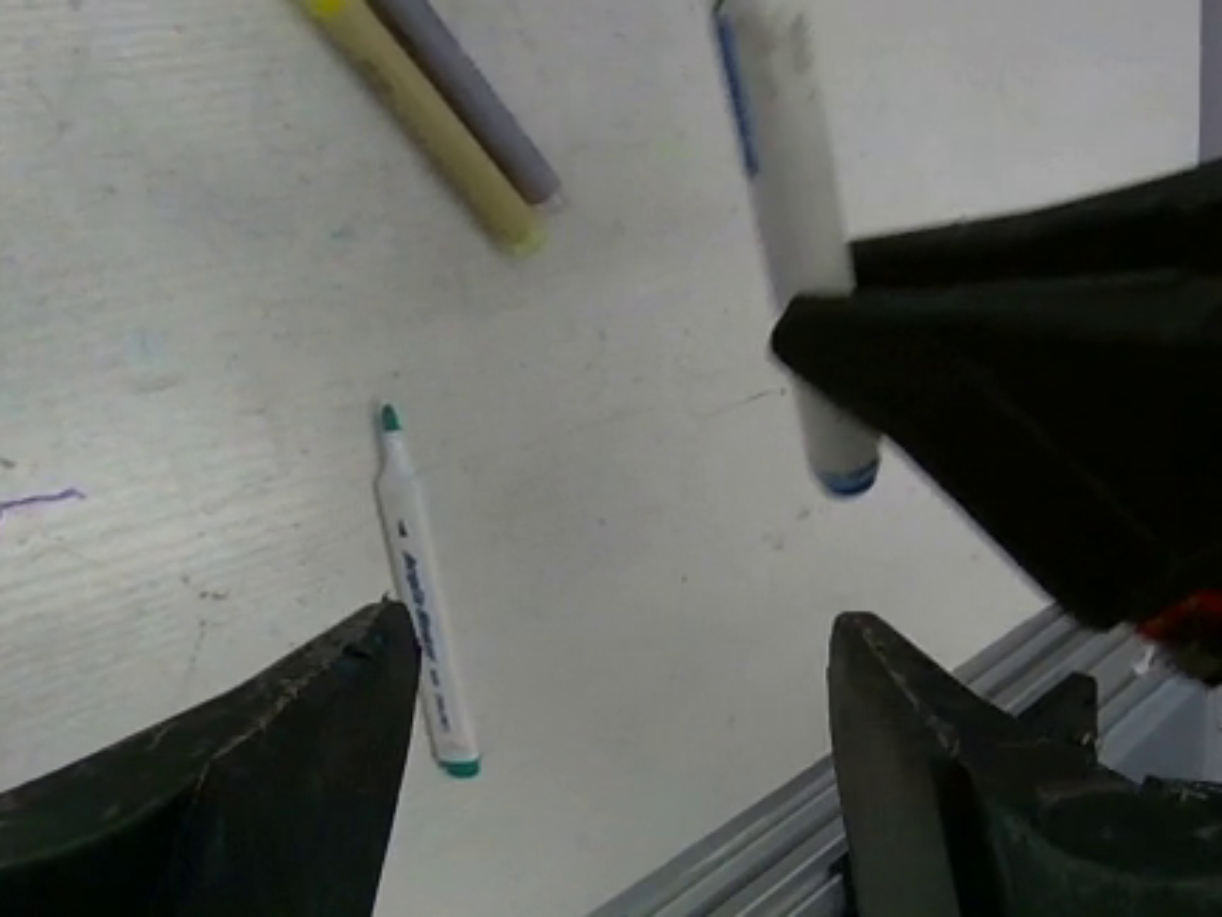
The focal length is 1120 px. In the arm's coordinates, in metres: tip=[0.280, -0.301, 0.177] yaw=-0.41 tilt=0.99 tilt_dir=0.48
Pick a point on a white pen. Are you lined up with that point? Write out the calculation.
White pen: at (400, 485)
Spot straight below the gripper: (170, 493)
Error right in the image: about 0.057 m
Error up in the image: about -0.003 m
Image right, in the arm's axes = (cos(yaw), sin(yaw)) = (cos(-0.41), sin(-0.41)) = (0.917, -0.399)
Image up, in the arm's axes = (-sin(yaw), cos(yaw)) = (0.399, 0.917)
Move = error right * image right + error up * image up = 0.057 * (0.917, -0.399) + (-0.003) * (0.399, 0.917) = (0.051, -0.025) m
Target = tip + move = (0.280, -0.301) + (0.051, -0.025) = (0.331, -0.326) m
Distance to move = sqrt(0.051^2 + (-0.025)^2) = 0.057 m
Lined up (within 0.02 m)? 0.057 >= 0.02, so no
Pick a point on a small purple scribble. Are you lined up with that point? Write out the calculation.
Small purple scribble: at (72, 496)
Spot straight below the gripper: (170, 493)
Error right in the image: about -0.021 m
Error up in the image: about 0.002 m
Image right, in the arm's axes = (cos(yaw), sin(yaw)) = (cos(-0.41), sin(-0.41)) = (0.917, -0.399)
Image up, in the arm's axes = (-sin(yaw), cos(yaw)) = (0.399, 0.917)
Move = error right * image right + error up * image up = -0.021 * (0.917, -0.399) + 0.002 * (0.399, 0.917) = (-0.018, 0.010) m
Target = tip + move = (0.280, -0.301) + (-0.018, 0.010) = (0.262, -0.291) m
Distance to move = sqrt((-0.018)^2 + 0.010^2) = 0.021 m
Lined up (within 0.02 m)? 0.021 >= 0.02, so no
